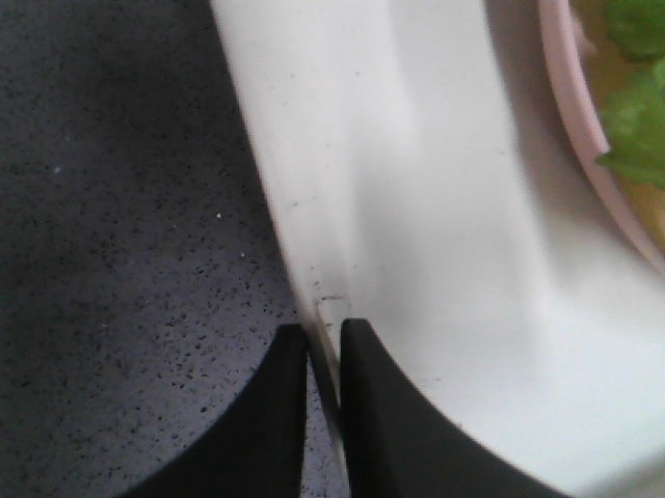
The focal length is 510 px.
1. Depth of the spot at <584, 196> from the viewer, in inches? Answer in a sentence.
The distance between the lens and the spot at <584, 196> is 6.1 in.
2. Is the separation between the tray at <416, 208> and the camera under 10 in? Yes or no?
Yes.
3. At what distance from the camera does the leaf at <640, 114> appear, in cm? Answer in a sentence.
In camera coordinates, the leaf at <640, 114> has a depth of 12.3 cm.
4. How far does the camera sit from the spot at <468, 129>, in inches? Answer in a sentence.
The spot at <468, 129> has a depth from the camera of 5.7 in.
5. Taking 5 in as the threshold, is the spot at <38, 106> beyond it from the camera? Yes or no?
Yes.
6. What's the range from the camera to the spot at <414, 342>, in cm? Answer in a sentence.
Relative to the camera, the spot at <414, 342> sits at a depth of 14.0 cm.
